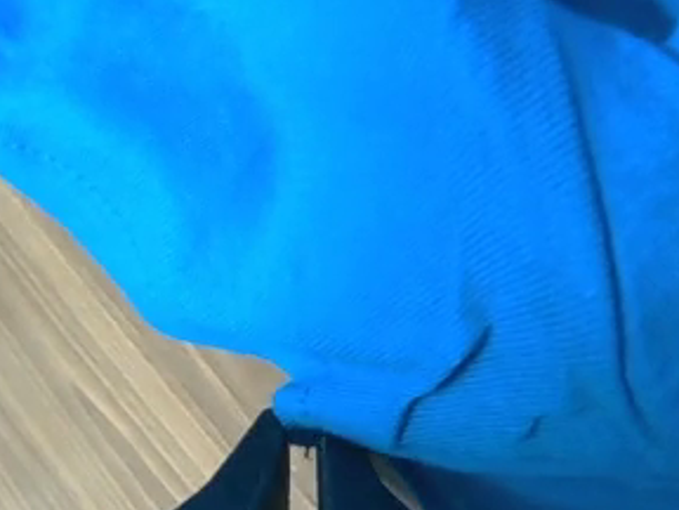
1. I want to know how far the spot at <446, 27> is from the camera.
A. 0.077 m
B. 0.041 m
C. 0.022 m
A. 0.077 m
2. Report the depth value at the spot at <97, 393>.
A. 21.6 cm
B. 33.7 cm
A. 21.6 cm
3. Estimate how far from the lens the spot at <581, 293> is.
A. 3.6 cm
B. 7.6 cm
B. 7.6 cm
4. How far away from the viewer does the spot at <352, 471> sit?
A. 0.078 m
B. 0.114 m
B. 0.114 m
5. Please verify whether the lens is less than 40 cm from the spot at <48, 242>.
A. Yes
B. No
A. Yes
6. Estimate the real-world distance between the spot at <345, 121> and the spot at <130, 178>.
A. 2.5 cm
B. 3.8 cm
B. 3.8 cm
